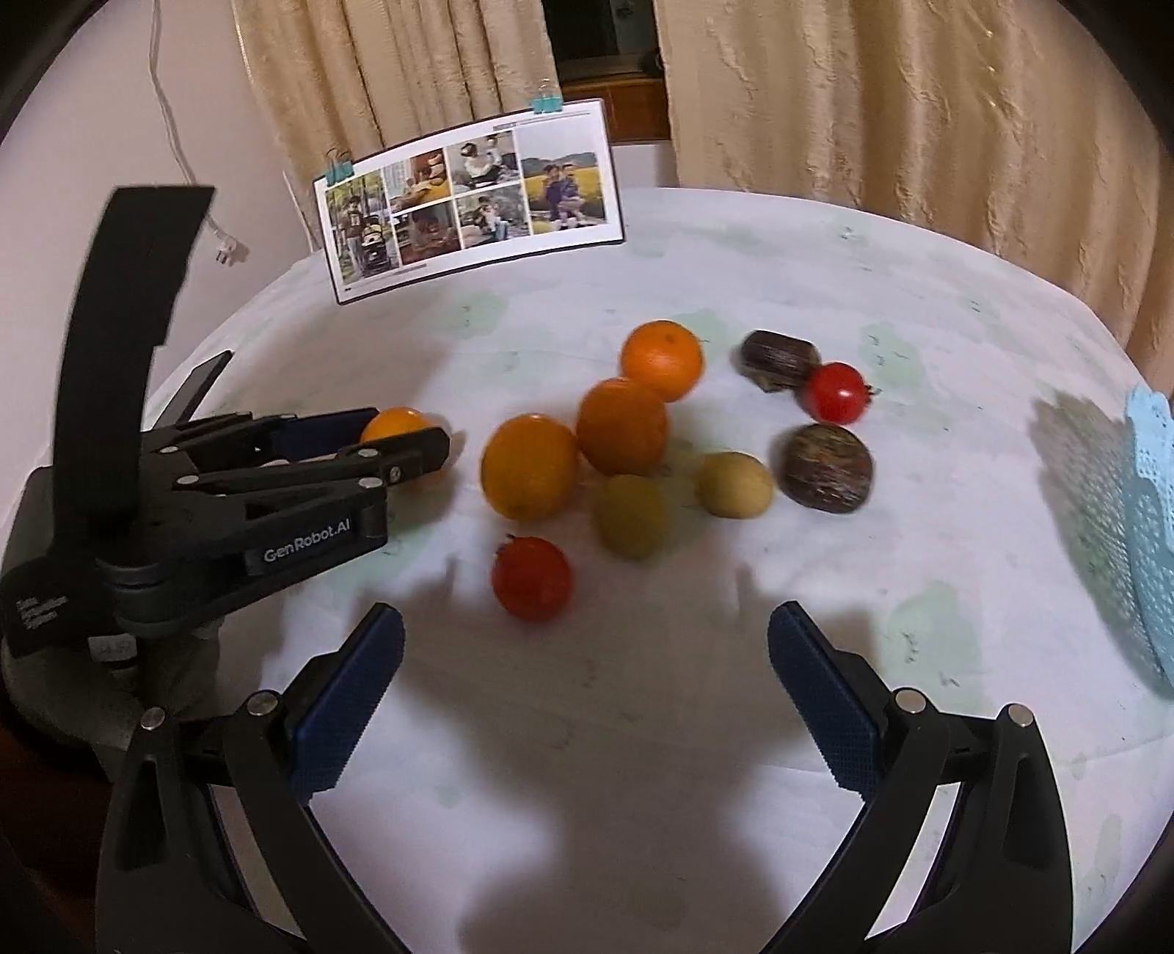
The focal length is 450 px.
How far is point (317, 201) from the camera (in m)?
0.334
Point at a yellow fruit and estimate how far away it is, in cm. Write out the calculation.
Position in the image: (629, 511)
Edge pixels: (630, 475), (630, 559)
Apparent span = 559 - 475 = 84 px
Physical span ~ 2.9 cm
Distance from the camera = focal length * physical span / apparent span = 450 * 2.9 / 84 = 15.5 cm
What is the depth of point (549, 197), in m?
0.345
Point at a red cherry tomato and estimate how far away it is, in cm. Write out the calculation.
Position in the image: (532, 577)
Edge pixels: (520, 618), (544, 539)
Apparent span = sqrt((544 - 520)**2 + (618 - 539)**2) = 83 px
Physical span ~ 2.6 cm
Distance from the camera = focal length * physical span / apparent span = 450 * 2.6 / 83 = 14.1 cm
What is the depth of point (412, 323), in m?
0.319
